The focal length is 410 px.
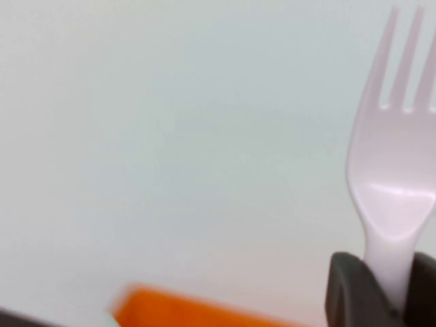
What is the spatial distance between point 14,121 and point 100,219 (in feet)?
0.39

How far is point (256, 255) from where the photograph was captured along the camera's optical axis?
343mm

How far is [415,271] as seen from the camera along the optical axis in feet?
0.36

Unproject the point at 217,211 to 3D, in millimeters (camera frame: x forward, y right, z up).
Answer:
(342, 1, -33)

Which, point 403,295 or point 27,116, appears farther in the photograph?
point 27,116

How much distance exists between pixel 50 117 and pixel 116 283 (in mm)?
172

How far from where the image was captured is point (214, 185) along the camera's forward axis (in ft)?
1.10

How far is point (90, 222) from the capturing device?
1.298 ft

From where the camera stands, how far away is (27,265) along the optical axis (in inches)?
17.72

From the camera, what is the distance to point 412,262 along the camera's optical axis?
0.11m

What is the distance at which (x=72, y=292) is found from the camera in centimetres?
44.1

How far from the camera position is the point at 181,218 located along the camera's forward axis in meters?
0.36

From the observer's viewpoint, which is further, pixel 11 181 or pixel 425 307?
pixel 11 181

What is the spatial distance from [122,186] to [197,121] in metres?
0.10

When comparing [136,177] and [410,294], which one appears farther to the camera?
[136,177]

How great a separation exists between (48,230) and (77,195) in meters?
0.06

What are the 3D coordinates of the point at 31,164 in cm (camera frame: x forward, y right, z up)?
(39.5, -17.5, 0.7)
